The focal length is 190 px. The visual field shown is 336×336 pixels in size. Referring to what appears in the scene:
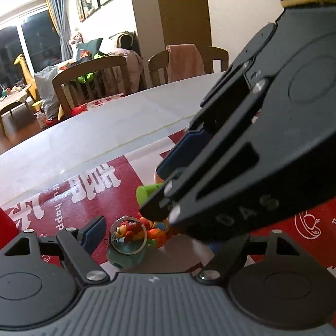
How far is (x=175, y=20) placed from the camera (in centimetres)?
167.7

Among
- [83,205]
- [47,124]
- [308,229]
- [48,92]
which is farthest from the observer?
[47,124]

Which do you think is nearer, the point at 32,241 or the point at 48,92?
the point at 32,241

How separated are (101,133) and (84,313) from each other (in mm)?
296

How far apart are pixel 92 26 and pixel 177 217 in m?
3.734

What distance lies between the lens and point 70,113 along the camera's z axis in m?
0.997

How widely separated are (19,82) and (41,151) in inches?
159.18

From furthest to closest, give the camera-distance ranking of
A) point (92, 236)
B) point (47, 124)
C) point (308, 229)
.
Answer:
point (47, 124), point (308, 229), point (92, 236)

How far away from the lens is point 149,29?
1601 millimetres

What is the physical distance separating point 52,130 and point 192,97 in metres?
0.299

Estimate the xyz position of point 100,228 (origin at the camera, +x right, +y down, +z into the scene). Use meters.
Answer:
(-0.048, 0.044, 0.128)

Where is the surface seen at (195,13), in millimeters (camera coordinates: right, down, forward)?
(360, -1822, 1729)

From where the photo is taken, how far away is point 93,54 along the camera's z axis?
7.409ft

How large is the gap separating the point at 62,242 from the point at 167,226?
0.277 feet

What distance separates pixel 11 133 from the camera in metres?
2.271

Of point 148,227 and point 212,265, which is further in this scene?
point 148,227

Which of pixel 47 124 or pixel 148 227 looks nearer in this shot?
pixel 148 227

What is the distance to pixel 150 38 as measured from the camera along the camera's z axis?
167.0cm

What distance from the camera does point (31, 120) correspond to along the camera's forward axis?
244.8 cm

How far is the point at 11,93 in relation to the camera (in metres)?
2.566

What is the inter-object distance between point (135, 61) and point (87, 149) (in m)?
1.612

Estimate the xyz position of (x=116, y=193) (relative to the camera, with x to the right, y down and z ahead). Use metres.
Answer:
(-0.055, 0.027, 0.202)

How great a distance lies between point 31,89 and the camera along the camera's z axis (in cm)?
298.9
